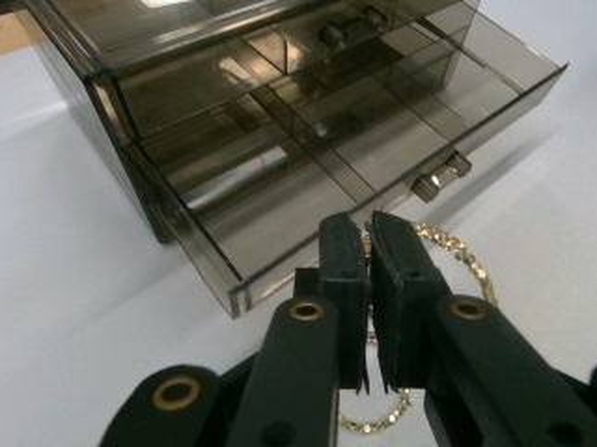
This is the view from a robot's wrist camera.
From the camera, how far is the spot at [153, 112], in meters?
The camera is 0.155 m from the spot at [153, 112].
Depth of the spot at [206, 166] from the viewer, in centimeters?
It's about 24.4 cm away.
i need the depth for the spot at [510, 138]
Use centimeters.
27.4 cm, roughly.
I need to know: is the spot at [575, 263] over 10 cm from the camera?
Yes.
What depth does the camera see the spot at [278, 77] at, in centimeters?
About 18.4 cm.
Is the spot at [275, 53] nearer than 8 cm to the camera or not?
No.
